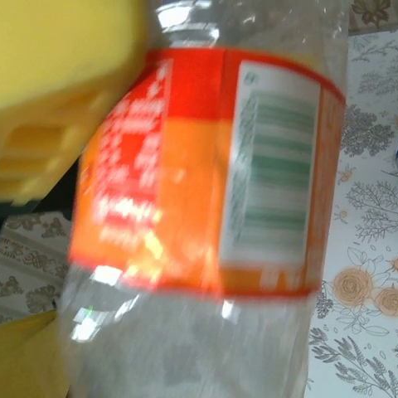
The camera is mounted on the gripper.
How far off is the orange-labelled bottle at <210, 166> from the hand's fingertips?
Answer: About 5.8 cm.
